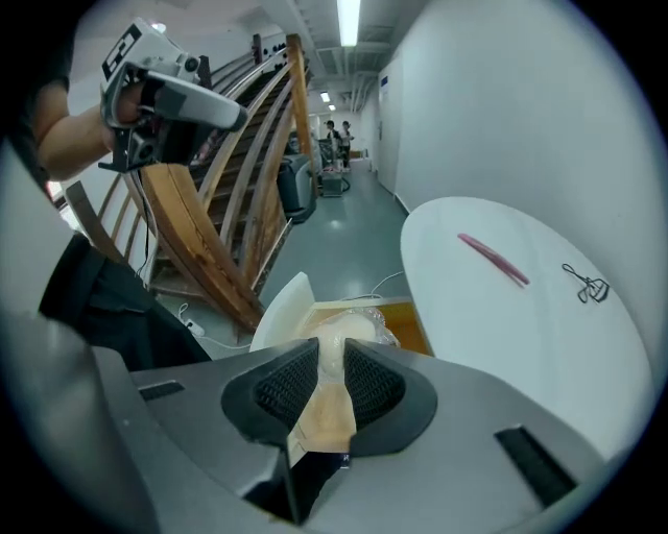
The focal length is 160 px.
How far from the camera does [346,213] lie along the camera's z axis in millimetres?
1970

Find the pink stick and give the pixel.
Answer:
(493, 258)

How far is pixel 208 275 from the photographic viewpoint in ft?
1.602

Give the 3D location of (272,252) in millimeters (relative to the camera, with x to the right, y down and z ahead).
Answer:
(-521, -93, 1314)

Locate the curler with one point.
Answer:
(587,284)

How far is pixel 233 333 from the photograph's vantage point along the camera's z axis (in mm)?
856

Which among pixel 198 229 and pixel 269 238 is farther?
pixel 269 238

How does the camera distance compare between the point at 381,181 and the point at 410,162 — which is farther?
the point at 381,181

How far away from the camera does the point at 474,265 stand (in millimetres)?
151

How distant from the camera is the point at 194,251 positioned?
1.399ft

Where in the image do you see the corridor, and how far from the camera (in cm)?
(355,224), 174.9 cm

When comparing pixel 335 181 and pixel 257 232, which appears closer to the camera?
pixel 257 232

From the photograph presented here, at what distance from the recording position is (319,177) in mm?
2361

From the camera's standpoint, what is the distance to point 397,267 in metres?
1.214

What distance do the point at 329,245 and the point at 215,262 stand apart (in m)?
1.068

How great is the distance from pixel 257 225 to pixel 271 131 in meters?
1.117

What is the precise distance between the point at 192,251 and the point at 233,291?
26.5 cm

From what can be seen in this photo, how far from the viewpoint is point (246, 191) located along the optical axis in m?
1.077

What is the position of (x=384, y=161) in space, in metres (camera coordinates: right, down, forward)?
(0.913, -1.819, 2.433)

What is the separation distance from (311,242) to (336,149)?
2847 mm
